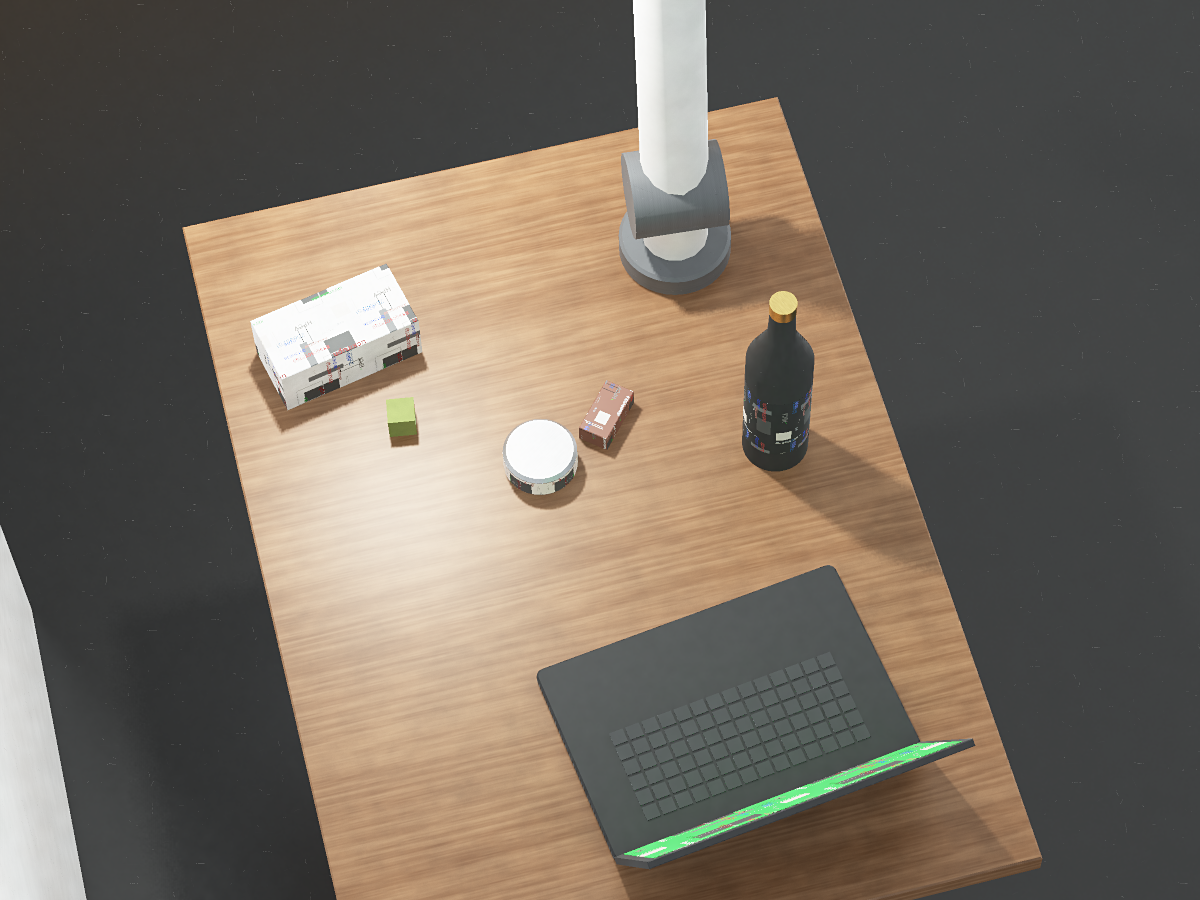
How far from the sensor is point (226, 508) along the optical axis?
15.449 ft

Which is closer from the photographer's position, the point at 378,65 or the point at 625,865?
the point at 625,865

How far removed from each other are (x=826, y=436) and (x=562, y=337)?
1.097ft

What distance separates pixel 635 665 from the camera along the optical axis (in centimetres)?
359.7

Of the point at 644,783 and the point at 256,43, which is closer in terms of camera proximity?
the point at 644,783

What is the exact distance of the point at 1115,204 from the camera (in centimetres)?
494.4

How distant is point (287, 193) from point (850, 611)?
165.3 centimetres

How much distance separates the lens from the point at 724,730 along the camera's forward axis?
3.555m

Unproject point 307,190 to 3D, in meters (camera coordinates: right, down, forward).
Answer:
(-0.447, -0.397, 4.982)

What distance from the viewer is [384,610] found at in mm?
3650

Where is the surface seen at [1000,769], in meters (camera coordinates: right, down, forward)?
(0.435, 0.347, 3.541)

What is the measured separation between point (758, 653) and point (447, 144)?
1.632 m

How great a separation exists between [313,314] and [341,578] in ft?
1.041

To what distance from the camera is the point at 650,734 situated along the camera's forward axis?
11.665 ft

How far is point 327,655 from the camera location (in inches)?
142.64

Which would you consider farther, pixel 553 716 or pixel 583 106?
pixel 583 106

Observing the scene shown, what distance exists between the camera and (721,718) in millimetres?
3563

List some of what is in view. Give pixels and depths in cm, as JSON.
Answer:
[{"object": "laptop", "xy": [732, 719], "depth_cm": 356.3}, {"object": "can", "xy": [540, 456], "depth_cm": 370.4}]
